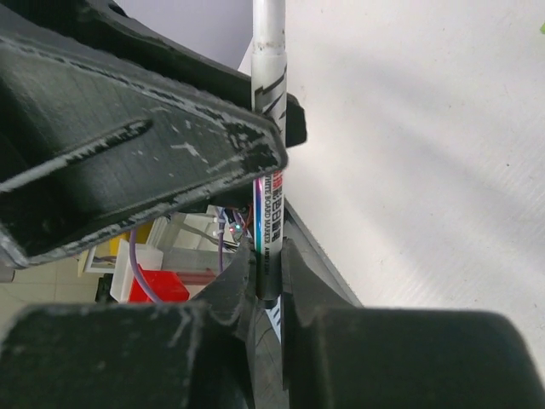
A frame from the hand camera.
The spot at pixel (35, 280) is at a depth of 3.29m.
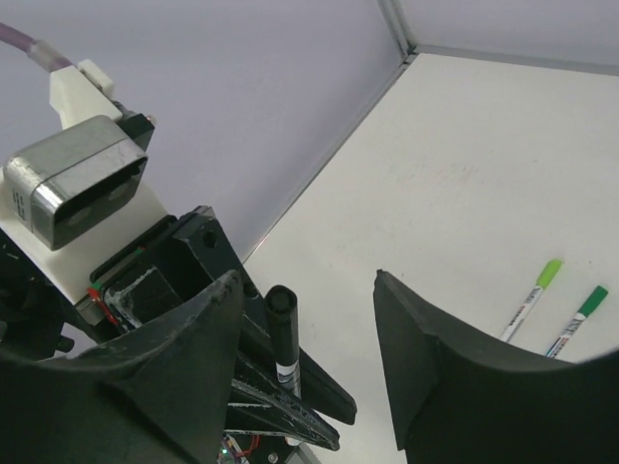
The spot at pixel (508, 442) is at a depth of 0.05m.
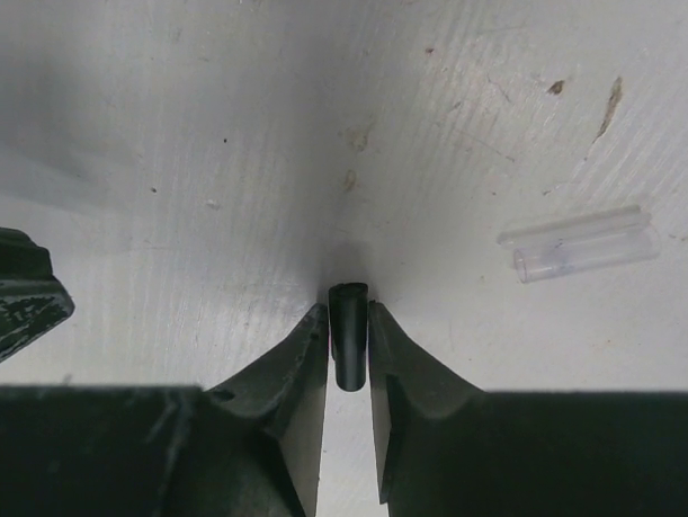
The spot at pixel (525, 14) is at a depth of 0.10m.
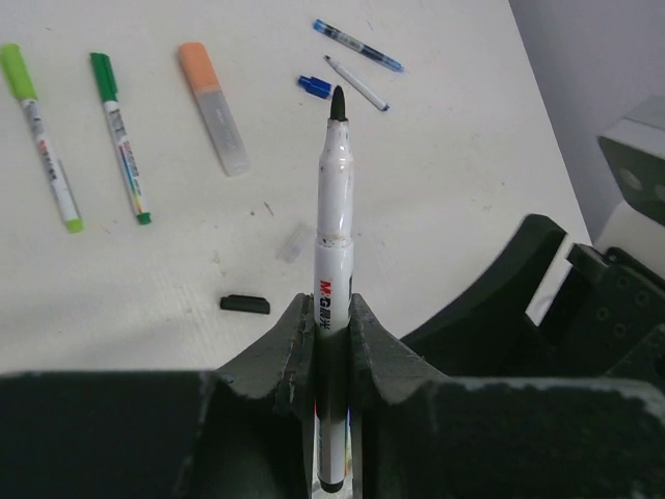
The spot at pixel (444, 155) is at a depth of 0.49m.
